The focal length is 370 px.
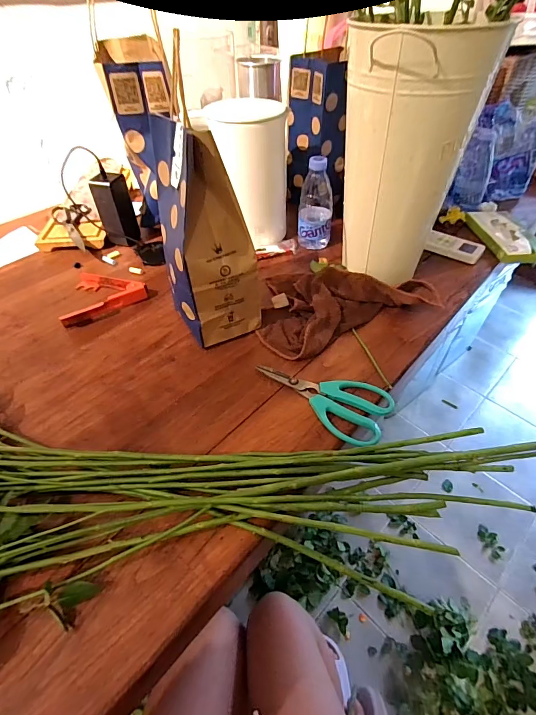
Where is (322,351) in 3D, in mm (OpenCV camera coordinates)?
(80, -9, 540)

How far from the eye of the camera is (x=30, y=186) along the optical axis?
4.015 feet

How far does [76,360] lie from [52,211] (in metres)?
0.458

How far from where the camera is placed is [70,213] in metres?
0.797

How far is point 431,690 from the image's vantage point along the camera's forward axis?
0.832 metres

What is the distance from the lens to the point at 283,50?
100.2 cm

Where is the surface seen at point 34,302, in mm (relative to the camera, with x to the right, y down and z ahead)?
(-401, -95, 636)

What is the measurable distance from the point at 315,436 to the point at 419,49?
43.9 cm

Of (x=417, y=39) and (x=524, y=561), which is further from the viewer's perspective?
(x=524, y=561)

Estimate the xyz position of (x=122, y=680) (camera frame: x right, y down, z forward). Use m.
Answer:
(-0.116, 0.258, 0.295)

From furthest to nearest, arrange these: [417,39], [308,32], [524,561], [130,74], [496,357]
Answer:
[496,357]
[524,561]
[308,32]
[130,74]
[417,39]

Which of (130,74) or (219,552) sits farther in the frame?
(130,74)

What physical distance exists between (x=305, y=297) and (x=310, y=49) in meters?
0.493

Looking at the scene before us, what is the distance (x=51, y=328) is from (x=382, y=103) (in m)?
0.571

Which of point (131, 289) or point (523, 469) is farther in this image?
point (523, 469)

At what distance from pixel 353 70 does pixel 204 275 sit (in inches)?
12.72

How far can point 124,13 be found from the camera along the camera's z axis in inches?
38.84

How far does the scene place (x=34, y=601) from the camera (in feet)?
1.084

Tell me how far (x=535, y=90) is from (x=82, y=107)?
130.1cm

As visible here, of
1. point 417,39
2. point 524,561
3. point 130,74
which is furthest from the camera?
point 524,561

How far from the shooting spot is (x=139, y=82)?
607 millimetres

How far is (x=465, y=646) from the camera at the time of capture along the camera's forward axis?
35.10 inches

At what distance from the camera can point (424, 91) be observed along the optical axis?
16.63 inches
